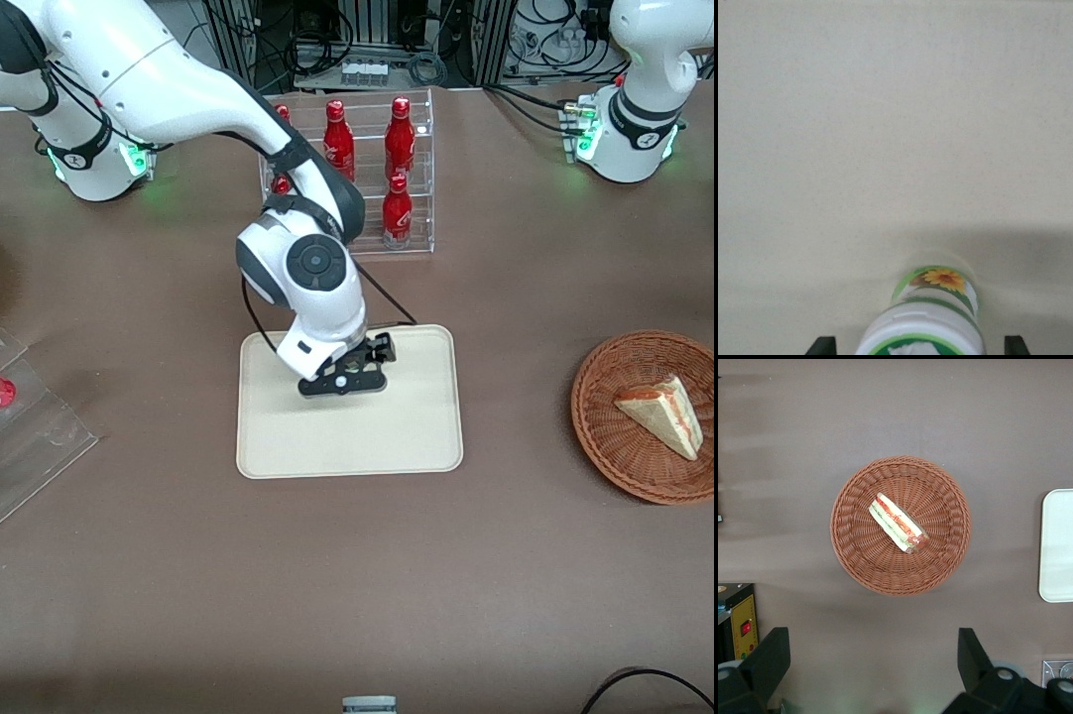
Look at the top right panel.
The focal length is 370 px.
**Question:** I'd like to know the vertical offset, gripper frame, from my fingers' line to the plain cream tray @ (779, 134). (Unit: cm)
**Answer:** 9.5cm up

**Question:** 3.3cm forward along the gripper axis — would that still leave it short of the plain cream tray @ (779, 134)? Yes or no?
**Answer:** Yes

**Question:** The plain cream tray @ (779, 134): left or right of the hand?
**Answer:** Left

